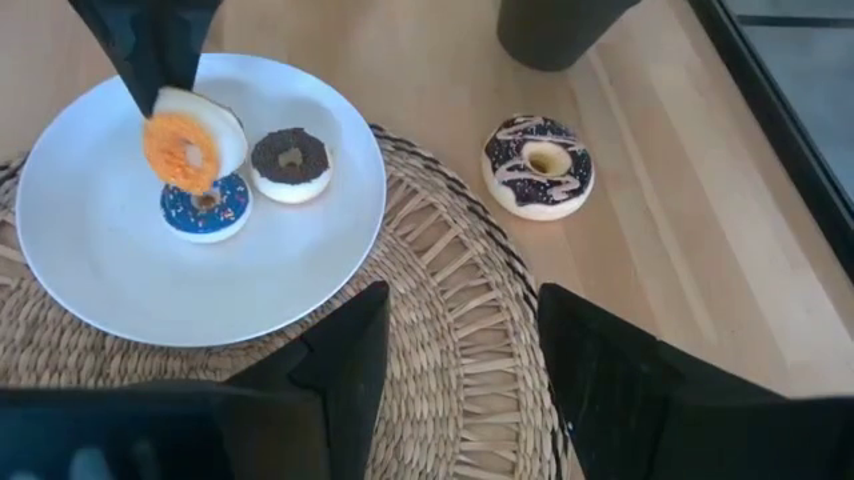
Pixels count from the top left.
If the orange-crumbed donut @ (176, 132) and the chocolate-topped donut @ (538, 164) were slid sideways until both sat on one line of sight from the camera, which would be hidden behind the other, the chocolate-topped donut @ (538, 164) or the orange-crumbed donut @ (176, 132)? -> the chocolate-topped donut
If the chocolate-topped donut @ (538, 164) were pushed toward the right edge of the photo, would it get horizontally farther from the orange-crumbed donut @ (176, 132)? -> yes
If a robot correctly reported which side of the chocolate-topped donut @ (538, 164) the orange-crumbed donut @ (176, 132) is on, what did it report, right or left? -> left
Held at the same distance in front of a wrist camera, which would block less of the view, the orange-crumbed donut @ (176, 132) or the chocolate-topped donut @ (538, 164)? -> the orange-crumbed donut
